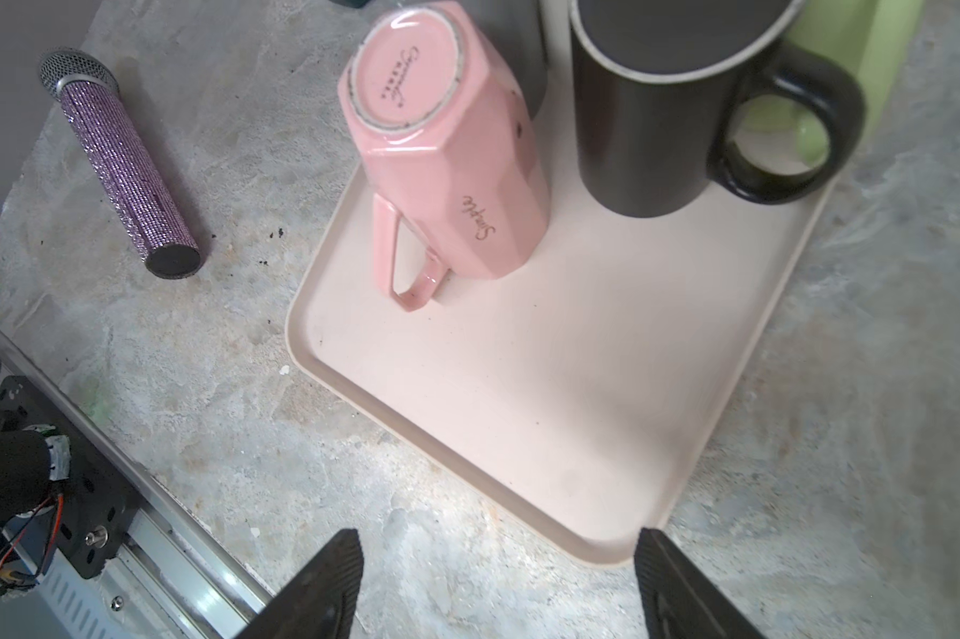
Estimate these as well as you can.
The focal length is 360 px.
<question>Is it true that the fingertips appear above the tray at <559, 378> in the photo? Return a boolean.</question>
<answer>False.</answer>
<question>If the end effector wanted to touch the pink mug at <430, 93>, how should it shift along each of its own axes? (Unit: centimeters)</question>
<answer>The hand-frame displacement from the fingertips to the pink mug at <430, 93> is 2.1 cm to the left, 10.5 cm up and 9.4 cm forward.</answer>
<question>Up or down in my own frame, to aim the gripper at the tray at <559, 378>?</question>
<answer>In the gripper's own frame, pointing straight at the tray at <559, 378> requires the gripper to move down.</answer>
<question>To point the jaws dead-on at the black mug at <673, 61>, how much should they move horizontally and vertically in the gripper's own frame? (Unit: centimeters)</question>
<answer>Shift 6.3 cm to the right and 11.3 cm up.</answer>
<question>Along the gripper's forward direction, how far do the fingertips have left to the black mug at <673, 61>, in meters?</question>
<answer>0.089 m ahead.</answer>
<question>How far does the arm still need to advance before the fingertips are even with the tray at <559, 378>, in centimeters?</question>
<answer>The tray at <559, 378>: 12.2 cm.</answer>
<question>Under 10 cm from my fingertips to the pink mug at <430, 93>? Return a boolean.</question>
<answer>False</answer>
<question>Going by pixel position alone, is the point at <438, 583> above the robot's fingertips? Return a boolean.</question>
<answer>False.</answer>
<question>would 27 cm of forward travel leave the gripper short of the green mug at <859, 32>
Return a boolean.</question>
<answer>False</answer>
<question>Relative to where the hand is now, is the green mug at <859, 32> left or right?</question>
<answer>I'd say right.</answer>
